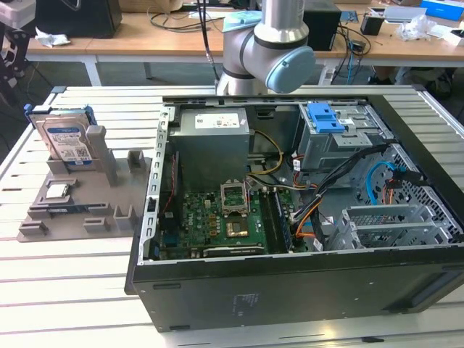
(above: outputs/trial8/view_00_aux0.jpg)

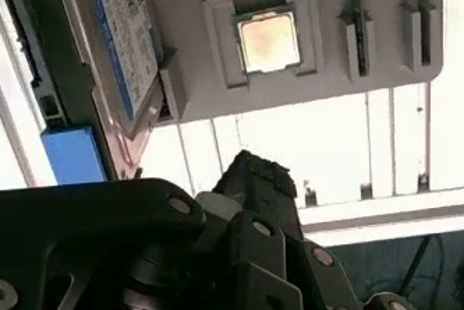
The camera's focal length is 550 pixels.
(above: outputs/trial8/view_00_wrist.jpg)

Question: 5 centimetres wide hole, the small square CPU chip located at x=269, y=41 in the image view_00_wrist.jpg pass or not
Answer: yes

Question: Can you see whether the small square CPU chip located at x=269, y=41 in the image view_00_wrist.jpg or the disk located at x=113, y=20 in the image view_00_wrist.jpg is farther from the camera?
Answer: the small square CPU chip

